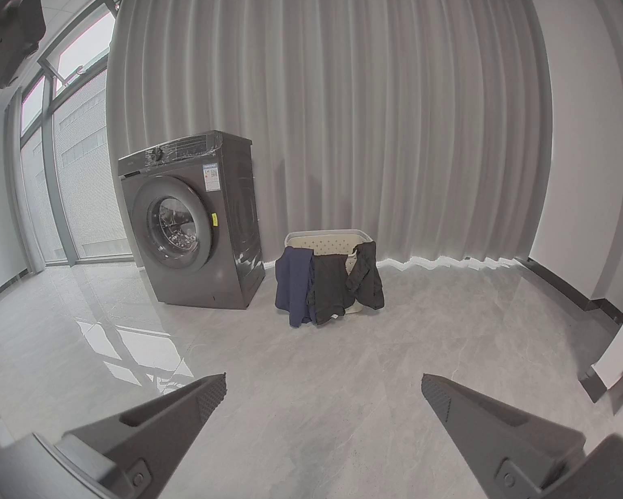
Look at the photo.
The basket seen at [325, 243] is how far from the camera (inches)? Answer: 43.1 inches
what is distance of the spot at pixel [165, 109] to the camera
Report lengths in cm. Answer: 113.5 centimetres
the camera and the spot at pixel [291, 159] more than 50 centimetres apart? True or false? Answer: true
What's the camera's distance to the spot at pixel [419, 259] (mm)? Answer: 1511 millimetres
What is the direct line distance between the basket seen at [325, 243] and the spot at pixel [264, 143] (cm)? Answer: 76.9 centimetres
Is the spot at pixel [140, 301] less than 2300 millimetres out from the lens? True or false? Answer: true
